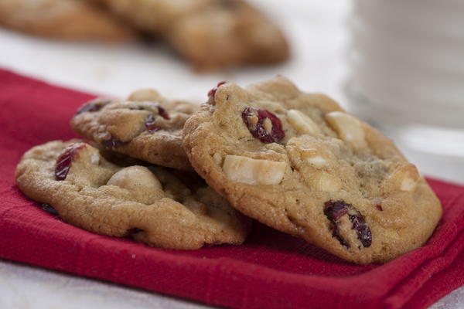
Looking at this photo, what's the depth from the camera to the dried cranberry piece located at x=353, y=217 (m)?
roughly 0.265m

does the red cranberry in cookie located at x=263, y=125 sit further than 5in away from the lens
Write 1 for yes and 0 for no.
1

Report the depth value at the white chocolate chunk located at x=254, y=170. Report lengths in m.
roughly 0.259m

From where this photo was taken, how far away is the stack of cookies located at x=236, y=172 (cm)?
roughly 25.8cm

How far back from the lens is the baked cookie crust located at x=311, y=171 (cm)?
roughly 26.8cm

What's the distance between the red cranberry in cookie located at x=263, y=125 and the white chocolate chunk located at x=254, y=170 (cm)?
roughly 1.9cm

